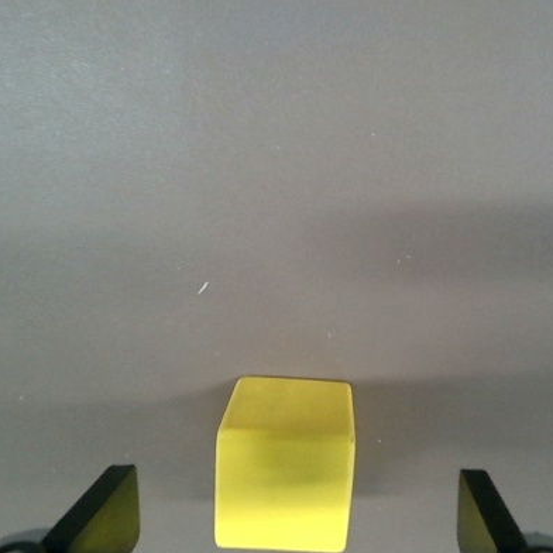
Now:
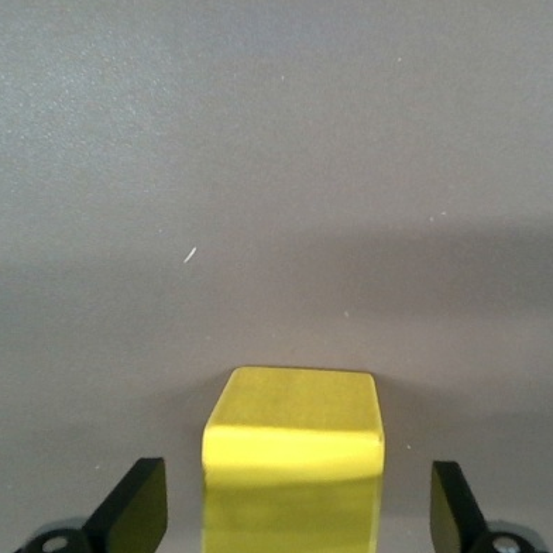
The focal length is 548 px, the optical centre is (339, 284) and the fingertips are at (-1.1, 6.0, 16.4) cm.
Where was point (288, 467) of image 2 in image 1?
[280, 460]
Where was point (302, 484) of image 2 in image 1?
[291, 473]
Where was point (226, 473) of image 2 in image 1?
[234, 464]
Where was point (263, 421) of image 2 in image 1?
[262, 424]
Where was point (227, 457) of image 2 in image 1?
[235, 453]
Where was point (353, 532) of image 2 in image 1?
[332, 509]
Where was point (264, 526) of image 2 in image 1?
[262, 504]
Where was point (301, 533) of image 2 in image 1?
[291, 510]
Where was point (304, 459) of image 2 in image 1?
[293, 454]
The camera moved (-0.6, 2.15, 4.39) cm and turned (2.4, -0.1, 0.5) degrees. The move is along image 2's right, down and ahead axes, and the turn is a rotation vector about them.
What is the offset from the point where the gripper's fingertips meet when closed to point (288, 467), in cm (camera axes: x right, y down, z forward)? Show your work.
In image 1: (280, 460)
Lens distortion: small
Without the rotation = (280, 460) rotated by (-2.4, 0.1, -0.5) degrees = (282, 486)
Disparity in y = 486 - 467 = 19 px
Pixels from centre = 486 - 284 = 202 px
Depth = (focal length * move down - pixels from centre * move ahead) / disparity = (548 * 2.15 - 202 * 4.39) / 19 = (1178.2 - 886.78) / 19 = 291.42 / 19 = 15.3 cm
Right of the camera = (x - centre x) * depth / focal length = (288 - 339) * 15.3 / 548 = -1.4 cm
Down from the camera = (y - centre y) * depth / focal length = (467 - 284) * 15.3 / 548 = 5.1 cm
From the fingertips = (right, down, depth) - fingertips = (-1.4, 5.1, 15.3) - (-1.1, 6.0, 16.4) = (-0.3, -0.9, -1.1) cm
If I closed now, would that point be between the fingertips? yes
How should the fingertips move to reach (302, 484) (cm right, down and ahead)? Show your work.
In image 1: (291, 473)
Lens distortion: small
Without the rotation = (291, 473) rotated by (-2.4, 0.1, -0.5) degrees = (293, 499)
Disparity in y = 499 - 484 = 15 px
Pixels from centre = 499 - 284 = 215 px
Depth = (focal length * move down - pixels from centre * move ahead) / disparity = (548 * 2.15 - 215 * 4.39) / 15 = (1178.2 - 943.85) / 15 = 234.35 / 15 = 15.6 cm
Right of the camera = (x - centre x) * depth / focal length = (302 - 339) * 15.6 / 548 = -1.1 cm
Down from the camera = (y - centre y) * depth / focal length = (484 - 284) * 15.6 / 548 = 5.7 cm
From the fingertips = (right, down, depth) - fingertips = (-1.1, 5.7, 15.6) - (-1.1, 6.0, 16.4) = (0.0, -0.3, -0.8) cm
If I closed now, would that point be between the fingertips? yes
